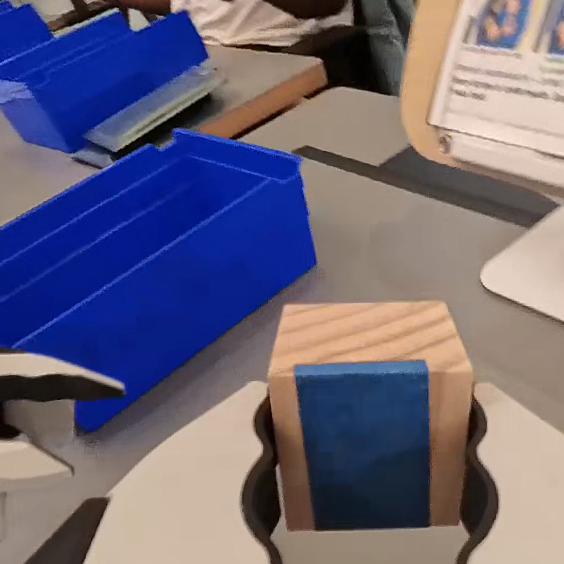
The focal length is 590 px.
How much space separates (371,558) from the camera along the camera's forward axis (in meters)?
0.32

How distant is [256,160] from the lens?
609mm

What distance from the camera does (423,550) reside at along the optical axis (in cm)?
30.9

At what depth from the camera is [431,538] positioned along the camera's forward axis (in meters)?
0.31

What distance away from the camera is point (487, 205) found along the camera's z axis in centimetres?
59.9

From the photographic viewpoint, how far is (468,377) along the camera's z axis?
10.6 cm

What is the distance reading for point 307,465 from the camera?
0.376 ft
